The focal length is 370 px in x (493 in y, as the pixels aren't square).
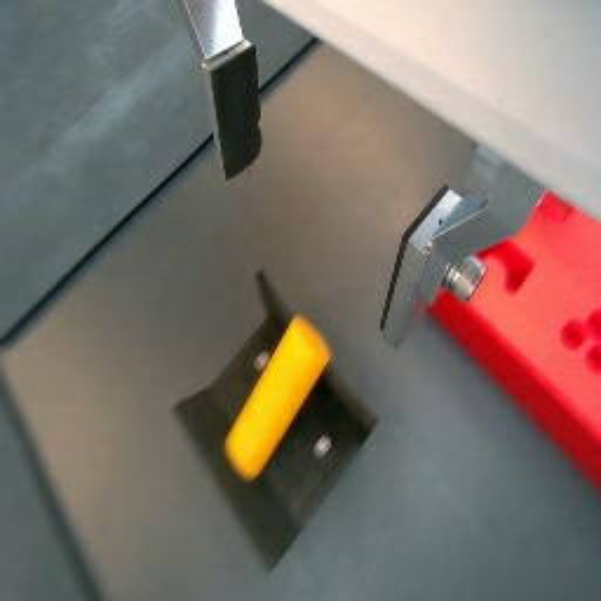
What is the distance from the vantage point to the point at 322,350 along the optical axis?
0.260 meters

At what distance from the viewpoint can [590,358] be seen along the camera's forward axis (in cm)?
27.5

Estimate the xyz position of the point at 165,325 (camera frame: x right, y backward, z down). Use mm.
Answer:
(-124, -354, 18)

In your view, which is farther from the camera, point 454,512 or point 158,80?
point 158,80

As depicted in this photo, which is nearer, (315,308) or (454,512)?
(454,512)

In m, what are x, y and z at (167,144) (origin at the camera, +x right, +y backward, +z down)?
(-0.134, -0.389, -0.125)

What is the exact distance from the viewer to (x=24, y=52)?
33.1 cm

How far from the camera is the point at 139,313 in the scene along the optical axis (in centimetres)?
35.9

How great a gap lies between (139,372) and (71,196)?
15.0 cm

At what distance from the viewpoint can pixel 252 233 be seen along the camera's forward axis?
1.234 feet

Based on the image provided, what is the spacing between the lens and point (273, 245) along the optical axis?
371 mm

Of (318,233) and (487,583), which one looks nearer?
(487,583)

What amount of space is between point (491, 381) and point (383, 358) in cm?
9.3

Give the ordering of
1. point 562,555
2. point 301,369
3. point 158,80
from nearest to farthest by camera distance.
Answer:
point 301,369 → point 562,555 → point 158,80

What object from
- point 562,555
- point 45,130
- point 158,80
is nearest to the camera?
point 562,555

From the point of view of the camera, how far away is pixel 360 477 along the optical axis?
30.2 cm

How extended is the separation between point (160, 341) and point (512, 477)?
319mm

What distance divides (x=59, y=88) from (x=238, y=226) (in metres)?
0.193

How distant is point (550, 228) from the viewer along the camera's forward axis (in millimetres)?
301

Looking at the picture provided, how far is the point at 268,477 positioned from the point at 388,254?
192 millimetres

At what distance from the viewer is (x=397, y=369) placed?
1.069 feet

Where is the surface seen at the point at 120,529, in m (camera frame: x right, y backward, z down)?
(-0.145, -0.304, 0.144)

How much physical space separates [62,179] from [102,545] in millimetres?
257
